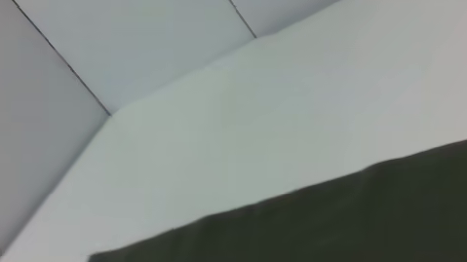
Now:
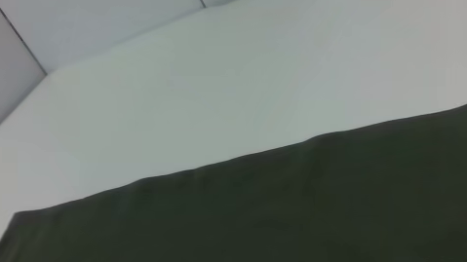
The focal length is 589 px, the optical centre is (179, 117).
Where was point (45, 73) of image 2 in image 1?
[108, 113]
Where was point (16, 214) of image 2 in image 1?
[90, 257]
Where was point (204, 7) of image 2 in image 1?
[254, 37]
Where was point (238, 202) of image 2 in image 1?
[299, 235]
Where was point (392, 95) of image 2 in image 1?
[445, 119]
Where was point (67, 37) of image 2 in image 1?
[126, 78]
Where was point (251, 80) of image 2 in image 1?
[304, 110]
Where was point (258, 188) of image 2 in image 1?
[318, 221]
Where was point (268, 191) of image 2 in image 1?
[328, 223]
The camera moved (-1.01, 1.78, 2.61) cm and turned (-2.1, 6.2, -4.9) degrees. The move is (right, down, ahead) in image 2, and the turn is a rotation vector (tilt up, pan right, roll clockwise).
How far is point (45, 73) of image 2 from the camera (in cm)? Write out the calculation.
Match in image 1: (108, 113)
Lens distortion: small
With the camera's turn undone = (108, 113) rotated by (2.1, -6.2, 4.9) degrees = (44, 82)
Shift in y = 82 - 73 = 9 px, too small to triangulate
Depth by eye: about 121.0 cm
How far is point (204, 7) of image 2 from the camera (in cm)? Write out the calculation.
Match in image 1: (254, 37)
Lens distortion: small
With the camera's turn undone = (254, 37) rotated by (2.1, -6.2, 4.9) degrees = (198, 20)
Shift in y = 20 - 7 = 13 px
Pixels from centre = 20 - 117 = -97 px
Depth = (focal length * move down - pixels from centre * move ahead) / shift = (589 * 1.78 - (-97) * 2.61) / 13 = (1048.42 - (-253.17)) / 13 = 1301.59 / 13 = 100.1 cm
